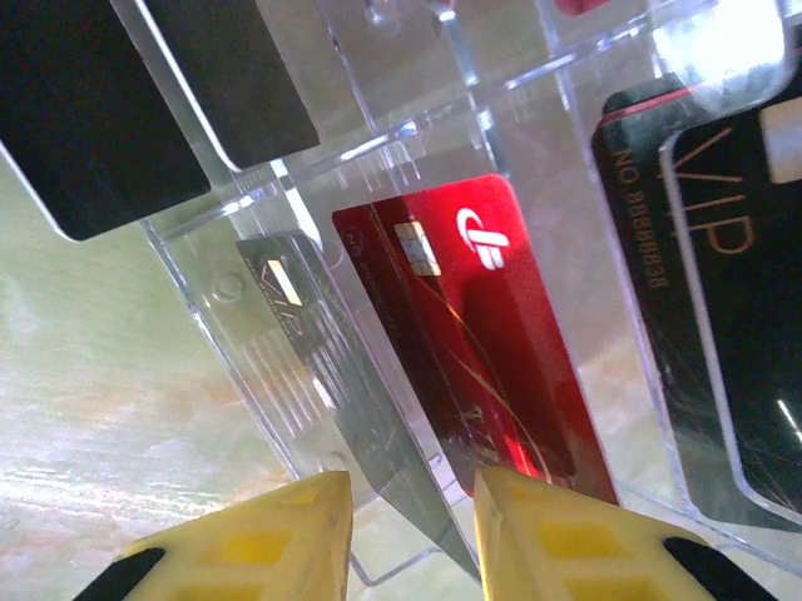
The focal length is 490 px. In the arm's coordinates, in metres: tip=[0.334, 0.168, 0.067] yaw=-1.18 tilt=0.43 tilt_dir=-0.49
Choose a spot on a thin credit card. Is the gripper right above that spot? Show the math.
Thin credit card: pixel (95, 143)
Where the gripper would land: (348, 395)
Gap right in the image ≈ -0.050 m
Gap up in the image ≈ 0.066 m
Image right, in the arm's axes = (cos(yaw), sin(yaw)) = (cos(-1.18), sin(-1.18)) = (0.381, -0.925)
Image up, in the arm's axes = (-sin(yaw), cos(yaw)) = (0.925, 0.381)
Move = gap right × image right + gap up × image up = -0.050 × (0.381, -0.925) + 0.066 × (0.925, 0.381) = (0.042, 0.071) m
Target = tip + move = (0.334, 0.168) + (0.042, 0.071) = (0.376, 0.239) m
Length of the move = √(0.042² + 0.071²) = 0.082 m
Lined up (within 0.02 m)? 0.082 ≥ 0.02, so no
